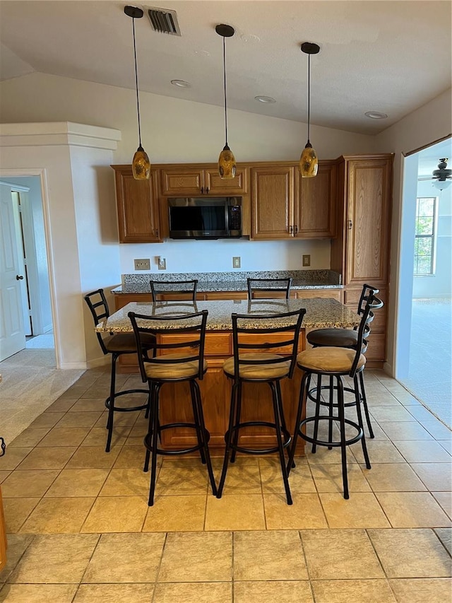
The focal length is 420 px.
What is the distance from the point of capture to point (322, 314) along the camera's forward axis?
2736 mm

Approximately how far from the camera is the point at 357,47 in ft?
8.73

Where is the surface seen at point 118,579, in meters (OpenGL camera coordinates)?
(-0.47, -1.22, -1.85)

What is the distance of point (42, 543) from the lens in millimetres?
2082

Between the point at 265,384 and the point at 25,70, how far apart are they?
4237mm

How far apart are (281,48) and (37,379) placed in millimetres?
3841

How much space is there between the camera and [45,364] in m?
4.98

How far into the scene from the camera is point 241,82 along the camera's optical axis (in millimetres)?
3748

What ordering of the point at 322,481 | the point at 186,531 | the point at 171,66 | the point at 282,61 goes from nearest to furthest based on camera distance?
the point at 186,531 → the point at 322,481 → the point at 282,61 → the point at 171,66

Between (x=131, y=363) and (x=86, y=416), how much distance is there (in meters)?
1.06

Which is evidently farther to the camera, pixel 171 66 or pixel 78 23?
pixel 171 66

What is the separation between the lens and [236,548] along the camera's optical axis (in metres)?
2.02

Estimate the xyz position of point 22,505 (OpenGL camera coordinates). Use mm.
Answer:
(-1150, -1152, -2383)

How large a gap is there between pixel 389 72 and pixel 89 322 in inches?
146

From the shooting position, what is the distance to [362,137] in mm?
4785

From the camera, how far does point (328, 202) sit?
15.0ft

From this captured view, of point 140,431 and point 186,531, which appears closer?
point 186,531

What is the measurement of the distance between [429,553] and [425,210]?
8832 millimetres

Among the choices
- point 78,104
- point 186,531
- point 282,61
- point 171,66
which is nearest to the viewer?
point 186,531

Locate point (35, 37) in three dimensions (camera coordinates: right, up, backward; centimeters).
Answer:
(-163, 226, -359)

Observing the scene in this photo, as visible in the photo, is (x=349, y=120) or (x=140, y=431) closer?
(x=140, y=431)

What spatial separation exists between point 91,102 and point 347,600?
4991mm

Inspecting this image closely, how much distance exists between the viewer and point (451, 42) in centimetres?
243
